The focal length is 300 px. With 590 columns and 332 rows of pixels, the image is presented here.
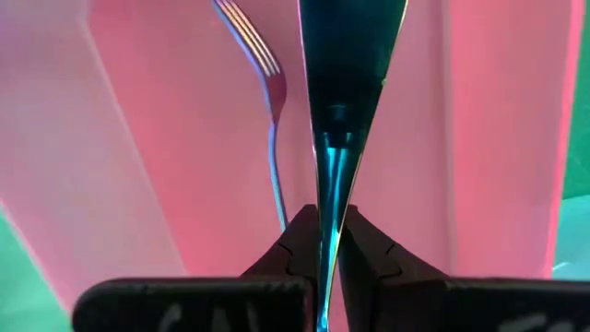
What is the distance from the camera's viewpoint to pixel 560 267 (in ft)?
0.500

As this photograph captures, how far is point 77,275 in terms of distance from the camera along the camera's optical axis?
0.722 ft

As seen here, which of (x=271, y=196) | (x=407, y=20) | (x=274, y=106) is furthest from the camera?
(x=271, y=196)

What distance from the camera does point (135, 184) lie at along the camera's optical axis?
0.180m

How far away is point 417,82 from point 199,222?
145mm

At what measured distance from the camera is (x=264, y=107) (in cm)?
15.1

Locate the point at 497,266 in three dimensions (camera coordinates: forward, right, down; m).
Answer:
(0.162, 0.109, 0.054)

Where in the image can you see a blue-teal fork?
[340,84]

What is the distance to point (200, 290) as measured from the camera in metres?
0.035

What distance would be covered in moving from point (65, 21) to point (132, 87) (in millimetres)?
42

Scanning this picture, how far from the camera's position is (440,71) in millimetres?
131

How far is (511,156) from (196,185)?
0.541ft

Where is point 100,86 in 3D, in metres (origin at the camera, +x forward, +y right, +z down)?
(0.160, -0.108, -0.044)

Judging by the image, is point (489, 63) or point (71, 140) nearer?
point (489, 63)

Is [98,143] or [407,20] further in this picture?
[98,143]

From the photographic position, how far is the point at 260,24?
0.447ft

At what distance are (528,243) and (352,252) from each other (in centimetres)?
12.9

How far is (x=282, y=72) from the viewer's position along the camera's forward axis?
0.142 m
